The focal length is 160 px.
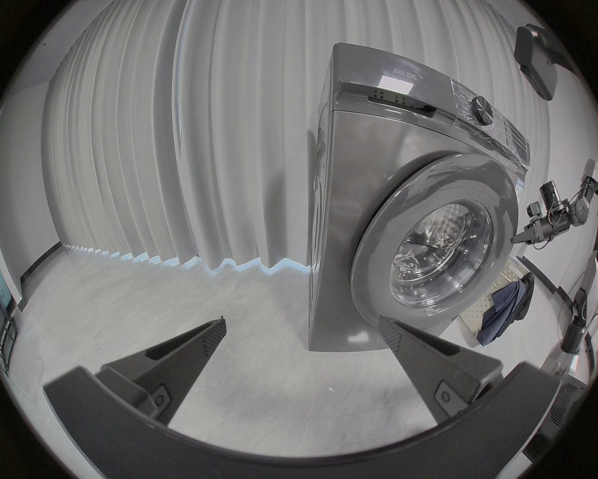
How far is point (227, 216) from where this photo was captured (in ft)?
2.745

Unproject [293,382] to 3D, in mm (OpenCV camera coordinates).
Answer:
(-17, 496, 448)

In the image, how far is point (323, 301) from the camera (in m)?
0.388

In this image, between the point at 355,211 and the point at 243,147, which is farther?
the point at 243,147

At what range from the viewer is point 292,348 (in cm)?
56.6

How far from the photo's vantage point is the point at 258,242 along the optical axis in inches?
36.70

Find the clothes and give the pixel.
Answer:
(505,305)

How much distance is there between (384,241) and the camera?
10.70 inches

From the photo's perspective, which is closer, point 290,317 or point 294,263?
point 290,317

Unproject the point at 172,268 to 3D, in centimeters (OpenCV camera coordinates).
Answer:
(-86.8, 20.6, 93.6)

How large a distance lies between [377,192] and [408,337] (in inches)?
9.50

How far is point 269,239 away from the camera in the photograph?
0.886 m

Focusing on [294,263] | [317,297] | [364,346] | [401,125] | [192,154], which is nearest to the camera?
[401,125]

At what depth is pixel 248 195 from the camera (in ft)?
2.674

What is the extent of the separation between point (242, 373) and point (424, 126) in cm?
82.7

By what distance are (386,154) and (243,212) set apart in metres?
0.776

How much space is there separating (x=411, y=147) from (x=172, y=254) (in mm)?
1320

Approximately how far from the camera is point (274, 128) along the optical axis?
63.6 centimetres
